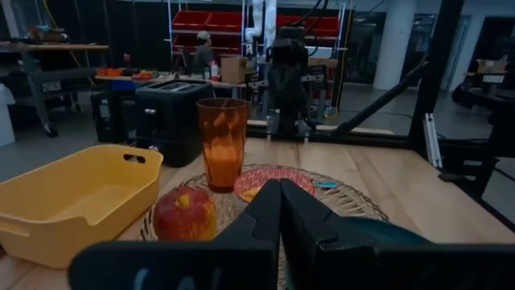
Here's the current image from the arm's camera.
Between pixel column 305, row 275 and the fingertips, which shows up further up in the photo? In the photo, the fingertips appear further up.
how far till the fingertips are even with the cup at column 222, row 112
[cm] 31.3cm more.
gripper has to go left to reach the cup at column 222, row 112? yes
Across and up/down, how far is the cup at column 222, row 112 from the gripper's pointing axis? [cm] Move 7.0cm to the left and 3.4cm down.
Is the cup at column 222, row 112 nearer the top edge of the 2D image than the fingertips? Yes.
